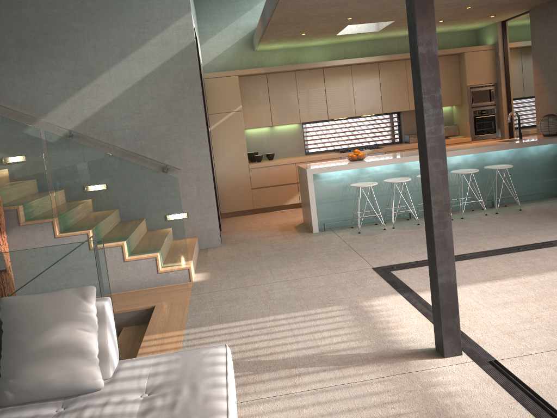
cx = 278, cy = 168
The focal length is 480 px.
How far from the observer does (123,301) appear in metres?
4.74

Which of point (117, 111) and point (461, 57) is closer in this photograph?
point (117, 111)

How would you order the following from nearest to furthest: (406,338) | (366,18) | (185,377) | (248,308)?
(185,377) < (406,338) < (248,308) < (366,18)

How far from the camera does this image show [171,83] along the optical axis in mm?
6304

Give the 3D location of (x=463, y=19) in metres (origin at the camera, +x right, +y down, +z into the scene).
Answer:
(3.12, -2.51, 8.09)

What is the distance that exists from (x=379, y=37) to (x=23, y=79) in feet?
20.0

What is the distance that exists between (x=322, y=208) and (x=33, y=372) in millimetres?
4949

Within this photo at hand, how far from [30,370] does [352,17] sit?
6.00m

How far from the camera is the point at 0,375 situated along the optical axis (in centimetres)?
239

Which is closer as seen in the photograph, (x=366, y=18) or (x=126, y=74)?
(x=126, y=74)

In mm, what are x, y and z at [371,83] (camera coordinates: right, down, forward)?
(1735, -1581, 8939)

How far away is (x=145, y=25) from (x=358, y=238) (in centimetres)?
387

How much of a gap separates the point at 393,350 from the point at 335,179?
3819mm

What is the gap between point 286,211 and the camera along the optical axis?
857cm

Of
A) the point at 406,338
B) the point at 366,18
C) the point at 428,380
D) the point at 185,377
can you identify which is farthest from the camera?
the point at 366,18

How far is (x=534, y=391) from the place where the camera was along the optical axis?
8.52 ft

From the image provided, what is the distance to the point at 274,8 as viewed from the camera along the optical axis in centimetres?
585

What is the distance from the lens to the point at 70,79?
20.2ft

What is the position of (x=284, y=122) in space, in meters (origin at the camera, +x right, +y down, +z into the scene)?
(0.10, -0.84, 8.80)

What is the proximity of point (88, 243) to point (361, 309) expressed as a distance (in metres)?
2.17

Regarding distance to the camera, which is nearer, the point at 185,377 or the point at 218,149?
the point at 185,377

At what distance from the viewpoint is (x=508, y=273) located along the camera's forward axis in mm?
4376

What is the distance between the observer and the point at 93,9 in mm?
6116
